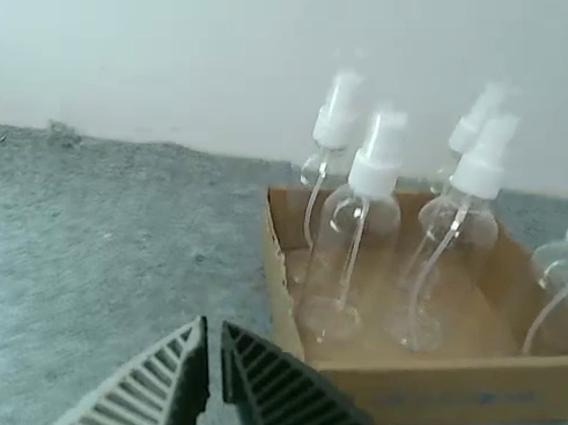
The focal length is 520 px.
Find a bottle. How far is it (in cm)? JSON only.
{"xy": [440, 259], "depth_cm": 28.1}
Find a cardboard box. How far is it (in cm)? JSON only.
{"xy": [476, 380], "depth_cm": 24.7}
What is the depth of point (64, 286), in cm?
33.1
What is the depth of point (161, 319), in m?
0.318
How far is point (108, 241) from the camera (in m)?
0.372
